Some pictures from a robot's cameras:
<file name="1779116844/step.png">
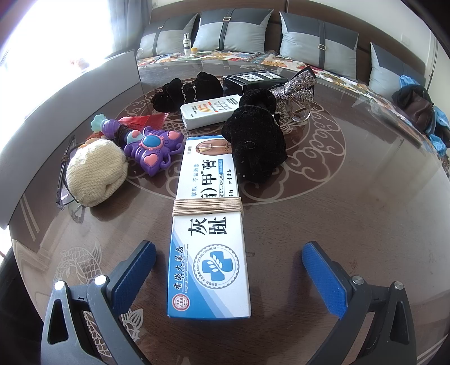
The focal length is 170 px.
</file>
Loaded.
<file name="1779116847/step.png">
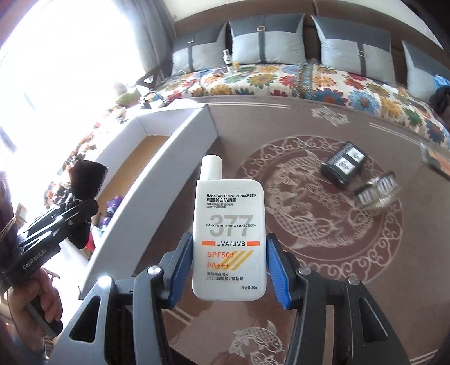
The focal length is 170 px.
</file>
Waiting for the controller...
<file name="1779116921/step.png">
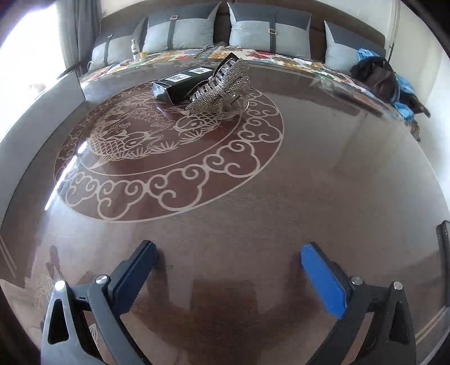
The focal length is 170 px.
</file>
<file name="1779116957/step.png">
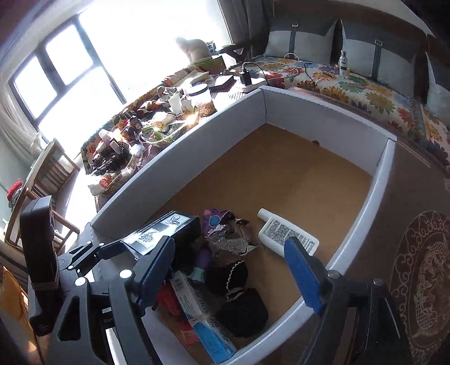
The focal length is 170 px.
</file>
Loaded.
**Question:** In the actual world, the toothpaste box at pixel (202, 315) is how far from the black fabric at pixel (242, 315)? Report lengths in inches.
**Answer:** 1.9

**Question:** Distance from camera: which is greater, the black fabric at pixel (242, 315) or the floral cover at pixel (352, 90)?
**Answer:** floral cover

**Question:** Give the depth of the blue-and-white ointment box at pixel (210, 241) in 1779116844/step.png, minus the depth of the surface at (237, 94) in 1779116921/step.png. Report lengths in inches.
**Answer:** -3.8

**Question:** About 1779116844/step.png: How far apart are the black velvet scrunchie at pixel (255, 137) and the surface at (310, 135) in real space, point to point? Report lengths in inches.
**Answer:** 4.4

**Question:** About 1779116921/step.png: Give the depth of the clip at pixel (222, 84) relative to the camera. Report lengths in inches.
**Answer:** 6.5

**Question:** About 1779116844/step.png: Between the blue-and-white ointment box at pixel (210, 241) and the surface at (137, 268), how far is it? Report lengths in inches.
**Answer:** 1.8

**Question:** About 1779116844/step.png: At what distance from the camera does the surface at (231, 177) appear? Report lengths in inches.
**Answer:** 4.7

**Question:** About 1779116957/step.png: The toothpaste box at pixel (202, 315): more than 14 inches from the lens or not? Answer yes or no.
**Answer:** No

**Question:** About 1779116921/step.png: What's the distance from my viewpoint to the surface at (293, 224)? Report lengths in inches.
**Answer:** 5.0

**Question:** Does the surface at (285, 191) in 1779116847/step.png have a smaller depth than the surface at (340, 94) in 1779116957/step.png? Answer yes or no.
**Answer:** Yes

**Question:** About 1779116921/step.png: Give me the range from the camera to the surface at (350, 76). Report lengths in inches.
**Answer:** 30.0

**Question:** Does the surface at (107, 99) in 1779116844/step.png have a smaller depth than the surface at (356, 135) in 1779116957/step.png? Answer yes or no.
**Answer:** No

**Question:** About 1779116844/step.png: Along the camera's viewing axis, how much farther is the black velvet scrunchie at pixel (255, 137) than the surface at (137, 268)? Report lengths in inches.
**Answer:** 1.7

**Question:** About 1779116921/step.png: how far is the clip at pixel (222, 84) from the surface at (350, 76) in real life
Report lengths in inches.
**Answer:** 49.3

